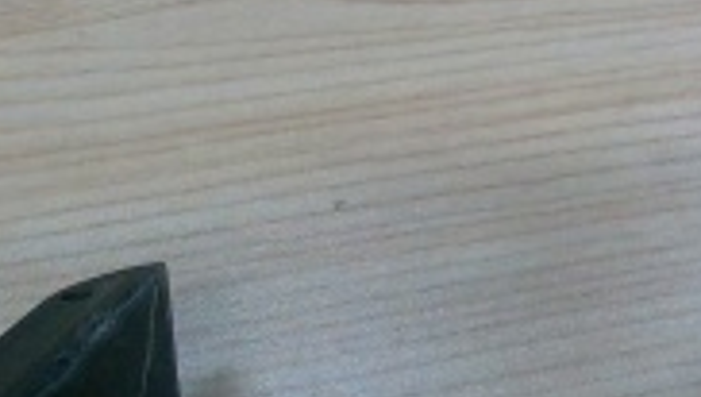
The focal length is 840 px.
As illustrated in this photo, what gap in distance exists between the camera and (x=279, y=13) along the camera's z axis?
0.138m

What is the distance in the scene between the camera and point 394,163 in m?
0.121

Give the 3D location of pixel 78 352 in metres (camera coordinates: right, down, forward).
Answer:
(-0.024, 0.014, 0.076)

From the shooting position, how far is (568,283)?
108 millimetres

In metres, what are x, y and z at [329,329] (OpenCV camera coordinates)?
(-0.002, 0.017, 0.108)

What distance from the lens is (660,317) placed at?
0.104 m

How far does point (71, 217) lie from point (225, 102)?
0.028 metres

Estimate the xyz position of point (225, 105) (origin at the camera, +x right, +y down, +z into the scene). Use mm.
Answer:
(-18, -13, 129)

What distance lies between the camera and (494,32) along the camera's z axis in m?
0.132

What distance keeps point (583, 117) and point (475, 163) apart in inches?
0.70

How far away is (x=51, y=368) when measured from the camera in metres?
0.073

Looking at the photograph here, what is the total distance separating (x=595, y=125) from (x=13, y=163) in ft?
0.276

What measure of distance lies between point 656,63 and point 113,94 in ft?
0.269

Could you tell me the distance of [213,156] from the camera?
12.4 centimetres

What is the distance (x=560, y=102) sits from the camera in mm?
124

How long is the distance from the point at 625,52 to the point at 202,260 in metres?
0.070

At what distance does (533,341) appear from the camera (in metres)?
0.104

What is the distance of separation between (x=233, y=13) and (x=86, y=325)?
0.072 metres
